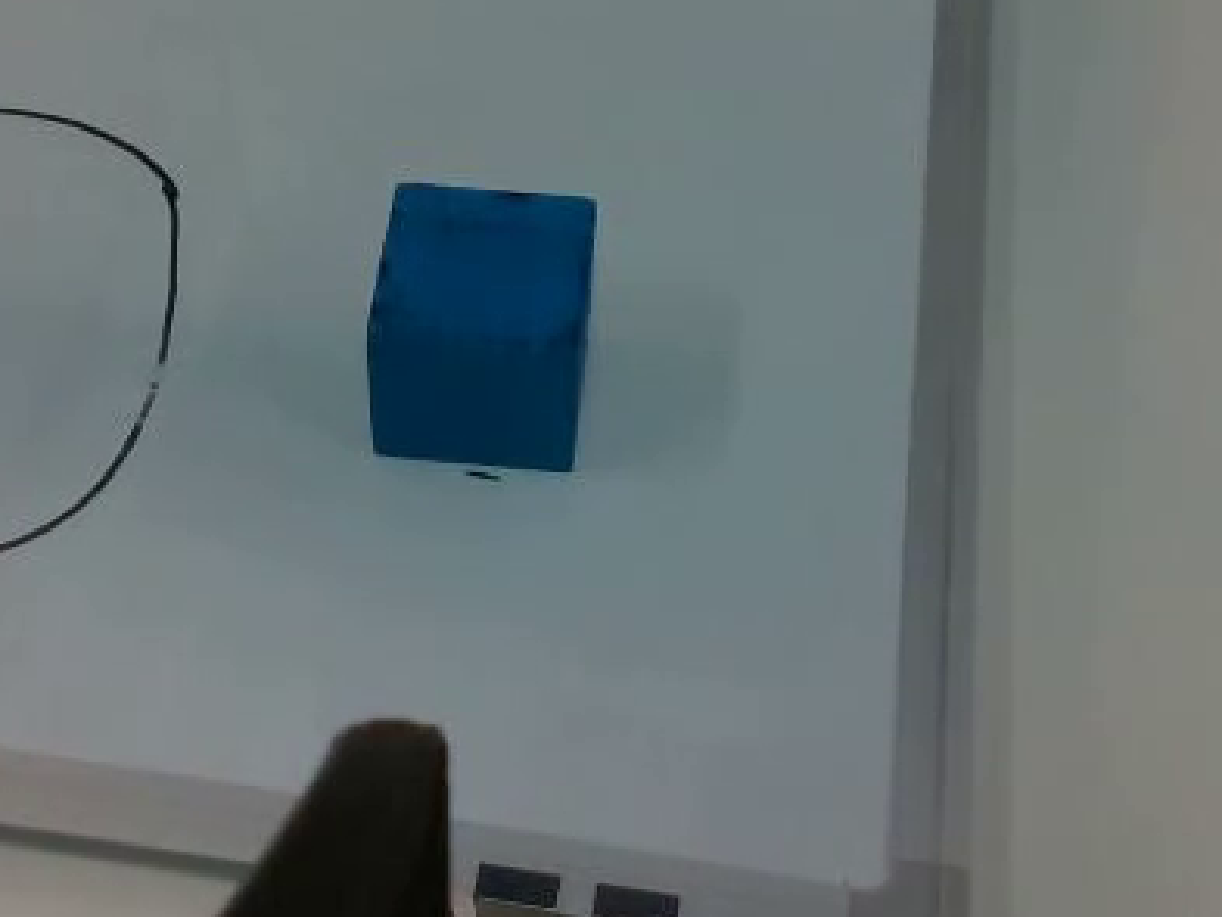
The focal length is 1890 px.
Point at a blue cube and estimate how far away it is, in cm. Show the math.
Pixel: (480, 324)
Endpoints: (467, 466), (489, 190)
Apparent size = √((489 - 467)² + (466 - 190)²) = 277 px
Real size ≈ 6.8 cm
Distance = focal length · real size / apparent size = 1890 · 6.8 / 277 = 46.4 cm
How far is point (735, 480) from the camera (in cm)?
46.5
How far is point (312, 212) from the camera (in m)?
0.52
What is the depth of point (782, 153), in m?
0.54
